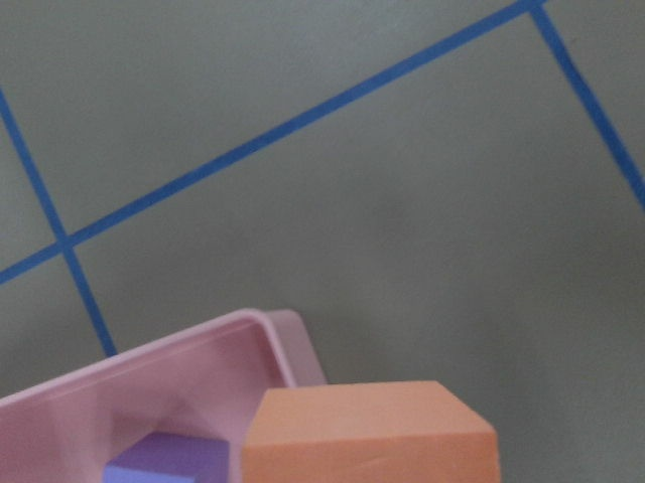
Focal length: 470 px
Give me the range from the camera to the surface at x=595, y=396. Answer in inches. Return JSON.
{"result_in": 12.0}
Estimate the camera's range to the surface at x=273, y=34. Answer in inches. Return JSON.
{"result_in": 13.7}
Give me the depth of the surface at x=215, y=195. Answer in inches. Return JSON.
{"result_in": 13.9}
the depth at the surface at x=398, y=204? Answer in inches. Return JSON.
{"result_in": 13.0}
